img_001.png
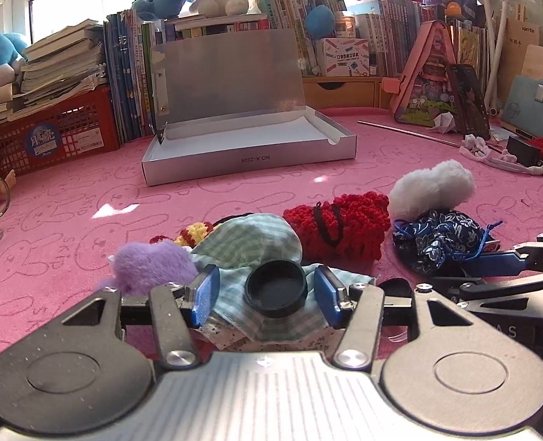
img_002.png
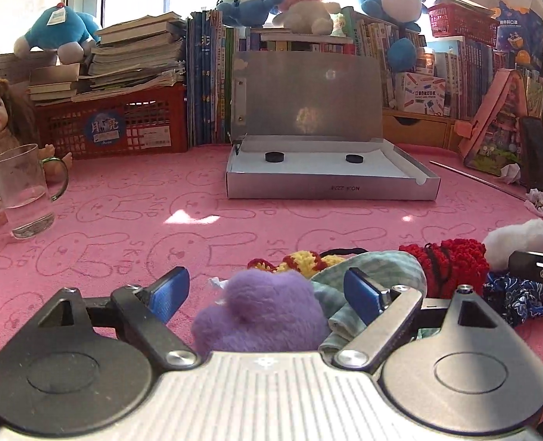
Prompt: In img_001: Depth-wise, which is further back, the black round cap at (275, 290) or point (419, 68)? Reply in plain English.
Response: As for the black round cap at (275, 290) and point (419, 68), the farther away is point (419, 68).

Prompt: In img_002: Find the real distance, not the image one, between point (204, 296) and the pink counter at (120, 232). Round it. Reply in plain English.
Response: Between point (204, 296) and the pink counter at (120, 232), the distance is 14cm.

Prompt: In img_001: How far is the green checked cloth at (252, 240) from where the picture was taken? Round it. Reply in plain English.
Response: From the lens, the green checked cloth at (252, 240) is about 18cm away.

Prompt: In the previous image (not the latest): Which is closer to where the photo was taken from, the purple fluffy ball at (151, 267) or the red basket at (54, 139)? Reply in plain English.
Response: In the depth comparison of the purple fluffy ball at (151, 267) and the red basket at (54, 139), the closer one is the purple fluffy ball.

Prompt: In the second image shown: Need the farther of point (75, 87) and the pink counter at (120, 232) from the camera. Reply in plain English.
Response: Of point (75, 87) and the pink counter at (120, 232), the more remote from the camera is point (75, 87).

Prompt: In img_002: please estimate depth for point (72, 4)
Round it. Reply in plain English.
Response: Along the camera's viewing axis, point (72, 4) is 51cm out.

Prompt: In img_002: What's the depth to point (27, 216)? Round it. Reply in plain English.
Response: From where the picture was taken, point (27, 216) is about 26cm away.

